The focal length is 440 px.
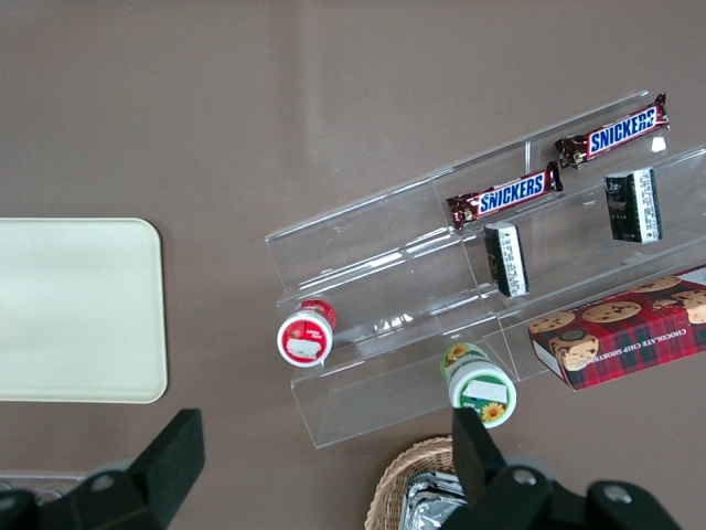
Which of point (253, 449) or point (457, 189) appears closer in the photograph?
point (457, 189)

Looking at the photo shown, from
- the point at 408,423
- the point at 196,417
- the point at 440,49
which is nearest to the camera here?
the point at 196,417

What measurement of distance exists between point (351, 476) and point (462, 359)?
335mm

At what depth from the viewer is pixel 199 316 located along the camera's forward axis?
599 millimetres

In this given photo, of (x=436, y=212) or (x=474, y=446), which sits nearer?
(x=474, y=446)

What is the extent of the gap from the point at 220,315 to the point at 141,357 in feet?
0.415

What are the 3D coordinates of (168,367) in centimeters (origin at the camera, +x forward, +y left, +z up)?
(61.0, 26.6, -14.6)

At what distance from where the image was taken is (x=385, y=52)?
0.548 meters

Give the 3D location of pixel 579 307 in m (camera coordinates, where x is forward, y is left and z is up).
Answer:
(0.442, -0.221, -0.046)

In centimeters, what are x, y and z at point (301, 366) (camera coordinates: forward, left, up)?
(44.4, 5.9, -10.6)

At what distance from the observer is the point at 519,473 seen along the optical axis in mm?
102

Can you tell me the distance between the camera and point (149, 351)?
60.8cm

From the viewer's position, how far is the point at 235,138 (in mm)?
569

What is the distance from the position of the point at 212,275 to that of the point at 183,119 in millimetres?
206

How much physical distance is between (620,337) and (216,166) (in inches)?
19.35

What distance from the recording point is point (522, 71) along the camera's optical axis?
0.546 metres

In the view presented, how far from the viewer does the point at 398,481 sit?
61.4 cm

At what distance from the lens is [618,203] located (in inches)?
17.56

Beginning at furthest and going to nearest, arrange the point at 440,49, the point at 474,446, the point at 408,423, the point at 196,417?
1. the point at 408,423
2. the point at 440,49
3. the point at 196,417
4. the point at 474,446

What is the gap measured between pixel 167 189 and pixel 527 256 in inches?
19.01

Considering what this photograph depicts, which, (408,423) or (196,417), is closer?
(196,417)

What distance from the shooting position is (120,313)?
0.604 metres

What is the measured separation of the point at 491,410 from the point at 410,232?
271mm
